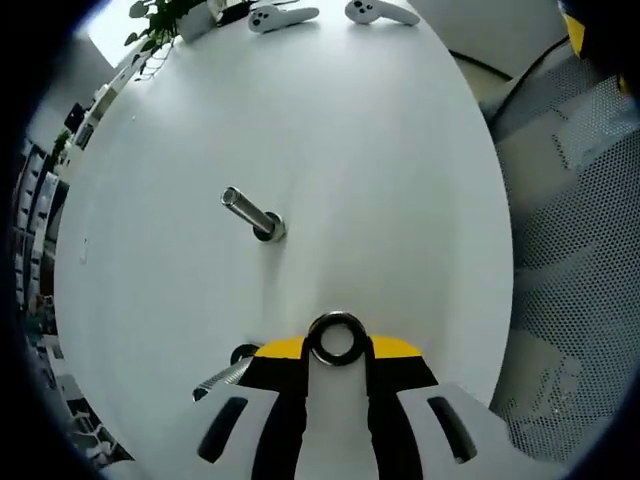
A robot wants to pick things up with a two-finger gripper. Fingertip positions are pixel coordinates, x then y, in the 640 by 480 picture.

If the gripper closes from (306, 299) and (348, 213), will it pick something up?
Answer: No

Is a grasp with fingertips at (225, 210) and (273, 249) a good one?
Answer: Yes

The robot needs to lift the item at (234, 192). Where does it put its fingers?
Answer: [[244, 186], [270, 253]]

